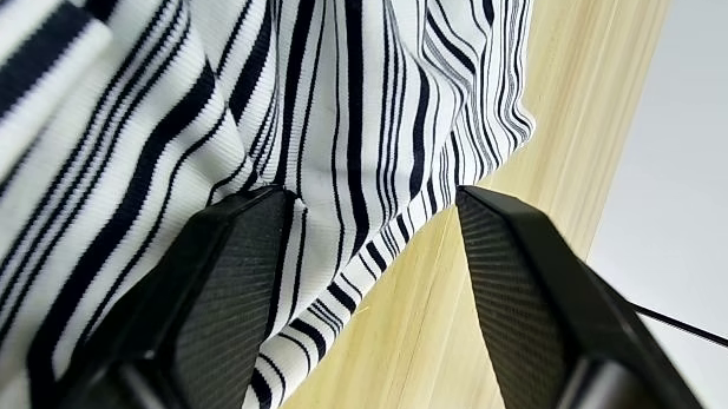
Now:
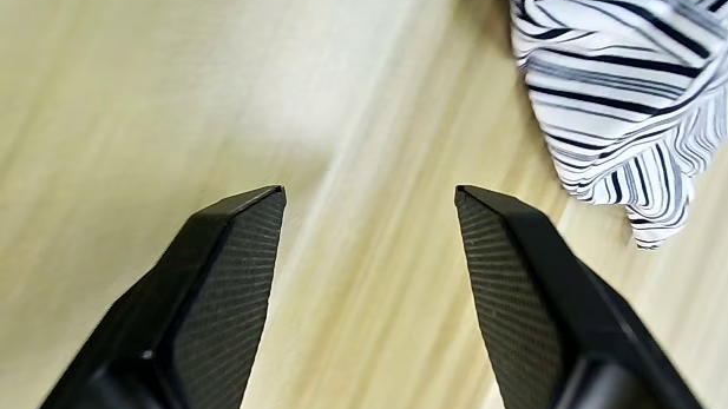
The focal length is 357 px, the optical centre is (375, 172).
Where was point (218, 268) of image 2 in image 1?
on the gripper
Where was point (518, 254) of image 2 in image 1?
on the gripper
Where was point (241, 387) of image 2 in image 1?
on the gripper
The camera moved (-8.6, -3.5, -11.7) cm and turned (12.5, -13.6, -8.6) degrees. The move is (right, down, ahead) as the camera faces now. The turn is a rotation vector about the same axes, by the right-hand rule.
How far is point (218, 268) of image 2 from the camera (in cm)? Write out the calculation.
In image 1: it moves with the camera, so can't triangulate
Estimated depth: about 6.3 cm
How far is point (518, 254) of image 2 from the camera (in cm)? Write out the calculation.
In image 1: it moves with the camera, so can't triangulate
Estimated depth: about 6.3 cm
